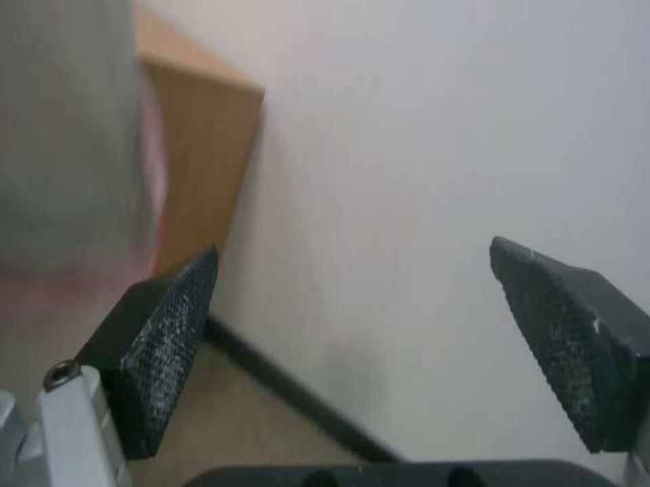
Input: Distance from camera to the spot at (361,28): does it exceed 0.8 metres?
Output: Nope
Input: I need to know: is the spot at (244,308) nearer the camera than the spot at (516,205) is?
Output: Nope
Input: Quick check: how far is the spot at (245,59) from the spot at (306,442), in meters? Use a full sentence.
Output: Between the spot at (245,59) and the spot at (306,442), the distance is 0.590 metres.
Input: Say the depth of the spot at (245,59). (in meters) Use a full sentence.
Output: Seen from the camera, the spot at (245,59) lies at a depth of 0.612 metres.
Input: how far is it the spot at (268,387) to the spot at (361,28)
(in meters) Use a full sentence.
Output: The Euclidean distance from the spot at (268,387) to the spot at (361,28) measures 0.584 metres.
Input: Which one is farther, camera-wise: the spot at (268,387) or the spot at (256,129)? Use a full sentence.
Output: For the spot at (268,387) versus the spot at (256,129), the deeper object is the spot at (268,387).
